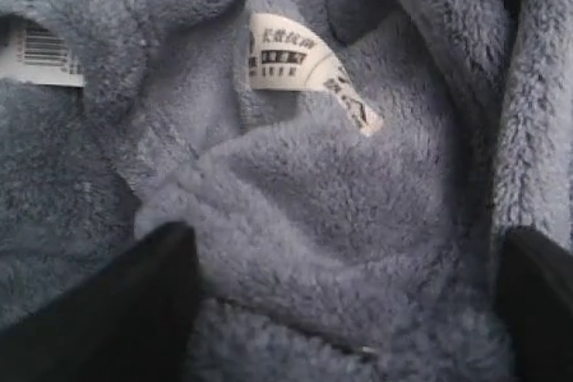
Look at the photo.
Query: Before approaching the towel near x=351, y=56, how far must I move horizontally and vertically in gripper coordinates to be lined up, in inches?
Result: Right by 0.1 in, up by 1.3 in
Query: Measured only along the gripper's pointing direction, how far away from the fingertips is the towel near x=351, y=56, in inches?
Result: 2.4 in
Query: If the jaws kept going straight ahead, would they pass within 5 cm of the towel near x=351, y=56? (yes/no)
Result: Yes
